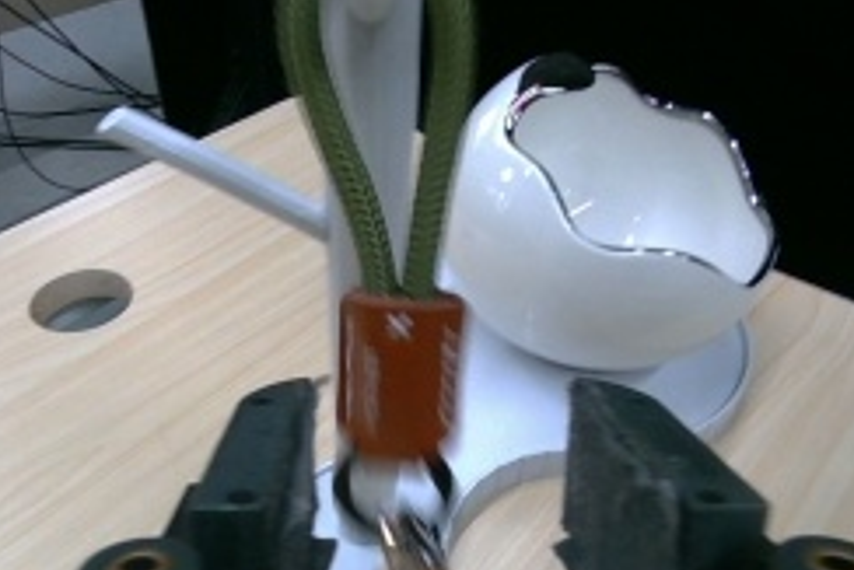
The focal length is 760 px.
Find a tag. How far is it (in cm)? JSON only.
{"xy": [400, 333], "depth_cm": 13.9}
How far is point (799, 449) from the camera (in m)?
0.309
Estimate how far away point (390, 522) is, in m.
0.148
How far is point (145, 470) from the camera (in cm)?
29.5
